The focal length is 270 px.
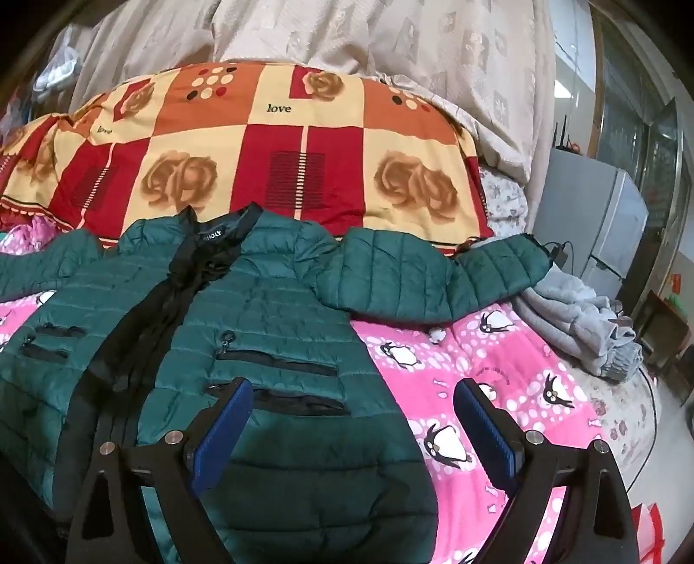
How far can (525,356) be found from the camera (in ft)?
0.920

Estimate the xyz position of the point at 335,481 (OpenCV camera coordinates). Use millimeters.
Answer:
(-9, 109, 143)

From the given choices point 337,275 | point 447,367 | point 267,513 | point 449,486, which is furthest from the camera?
point 337,275

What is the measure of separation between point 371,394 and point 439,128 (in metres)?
0.645

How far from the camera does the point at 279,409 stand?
0.183 m

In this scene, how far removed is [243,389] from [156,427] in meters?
0.103

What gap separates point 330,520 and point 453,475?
0.123 m

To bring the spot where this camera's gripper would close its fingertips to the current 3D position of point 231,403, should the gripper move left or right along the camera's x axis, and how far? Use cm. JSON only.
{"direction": "left", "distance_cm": 4.5}

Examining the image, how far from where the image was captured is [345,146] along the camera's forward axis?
50.4 cm

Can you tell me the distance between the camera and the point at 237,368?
8.08 inches

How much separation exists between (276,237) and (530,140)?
96.8 cm

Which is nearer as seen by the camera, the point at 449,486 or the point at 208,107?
the point at 449,486

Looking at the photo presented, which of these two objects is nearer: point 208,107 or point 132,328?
point 132,328

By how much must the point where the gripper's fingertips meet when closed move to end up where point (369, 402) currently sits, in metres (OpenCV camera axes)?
(0.015, 0.042, 0.084)

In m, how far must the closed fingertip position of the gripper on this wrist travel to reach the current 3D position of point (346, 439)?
0.071

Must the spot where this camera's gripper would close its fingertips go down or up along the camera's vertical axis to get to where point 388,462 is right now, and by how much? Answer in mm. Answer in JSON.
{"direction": "down", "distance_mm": 70}

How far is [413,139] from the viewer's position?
0.524m

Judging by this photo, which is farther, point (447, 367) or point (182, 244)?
point (182, 244)

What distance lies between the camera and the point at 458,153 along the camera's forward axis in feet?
1.740

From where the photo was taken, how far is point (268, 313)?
0.993 feet

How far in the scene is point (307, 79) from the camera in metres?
0.470

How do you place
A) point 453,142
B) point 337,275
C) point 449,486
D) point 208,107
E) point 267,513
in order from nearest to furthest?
point 267,513 < point 449,486 < point 337,275 < point 208,107 < point 453,142

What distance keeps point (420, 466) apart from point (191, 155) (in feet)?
2.165

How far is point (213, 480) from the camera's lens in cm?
6.5

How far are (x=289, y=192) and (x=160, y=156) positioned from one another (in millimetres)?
342

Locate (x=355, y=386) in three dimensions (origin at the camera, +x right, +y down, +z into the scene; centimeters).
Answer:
(0.5, 6.9, 22.7)

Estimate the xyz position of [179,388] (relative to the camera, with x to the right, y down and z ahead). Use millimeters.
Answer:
(-128, 61, 166)
